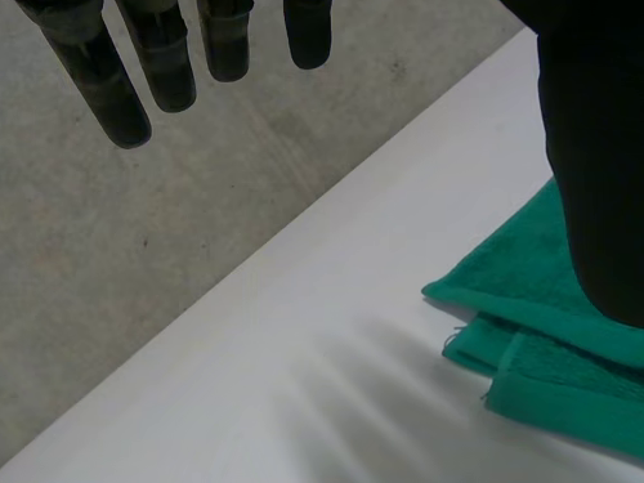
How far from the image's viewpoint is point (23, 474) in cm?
53.5

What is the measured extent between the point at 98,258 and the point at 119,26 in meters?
0.275

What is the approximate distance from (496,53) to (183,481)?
0.705 meters

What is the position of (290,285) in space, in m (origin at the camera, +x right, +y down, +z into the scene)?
(-0.031, 0.043, 0.493)

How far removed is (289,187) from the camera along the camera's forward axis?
690mm

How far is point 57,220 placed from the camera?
59.9 cm

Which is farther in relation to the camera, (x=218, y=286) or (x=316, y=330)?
(x=218, y=286)

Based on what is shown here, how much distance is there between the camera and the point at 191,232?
65.3 cm

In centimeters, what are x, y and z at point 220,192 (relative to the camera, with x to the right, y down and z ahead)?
(-13.1, -6.3, 66.0)

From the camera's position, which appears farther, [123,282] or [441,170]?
[123,282]

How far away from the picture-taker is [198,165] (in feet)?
2.120

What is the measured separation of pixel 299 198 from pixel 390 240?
0.942 feet

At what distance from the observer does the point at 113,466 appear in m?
0.411

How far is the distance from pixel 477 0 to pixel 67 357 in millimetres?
752

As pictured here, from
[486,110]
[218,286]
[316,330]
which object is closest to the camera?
[316,330]

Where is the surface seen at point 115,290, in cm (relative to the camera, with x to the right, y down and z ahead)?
(-25.8, 6.2, 63.1)

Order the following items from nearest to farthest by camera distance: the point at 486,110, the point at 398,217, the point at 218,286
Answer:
the point at 398,217 → the point at 486,110 → the point at 218,286

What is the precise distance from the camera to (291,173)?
2.262ft

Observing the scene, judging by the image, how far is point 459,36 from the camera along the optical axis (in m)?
0.751

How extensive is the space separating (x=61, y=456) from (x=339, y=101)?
541 mm

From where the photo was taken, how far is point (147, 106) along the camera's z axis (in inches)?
24.22

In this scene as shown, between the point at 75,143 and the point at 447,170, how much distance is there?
426 mm

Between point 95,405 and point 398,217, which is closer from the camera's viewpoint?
point 398,217
